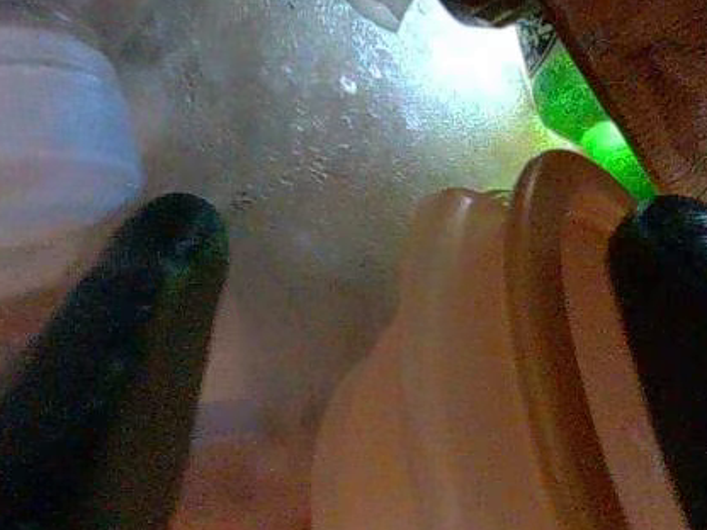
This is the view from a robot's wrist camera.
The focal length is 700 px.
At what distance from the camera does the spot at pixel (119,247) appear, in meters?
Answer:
It's 0.081 meters away.
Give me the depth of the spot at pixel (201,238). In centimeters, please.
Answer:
Maybe 8.5 centimeters.
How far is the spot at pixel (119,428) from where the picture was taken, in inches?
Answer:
Approximately 2.5 inches.
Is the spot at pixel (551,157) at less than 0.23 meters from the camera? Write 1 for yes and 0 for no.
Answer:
1
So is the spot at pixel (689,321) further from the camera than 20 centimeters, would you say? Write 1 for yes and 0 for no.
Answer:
0
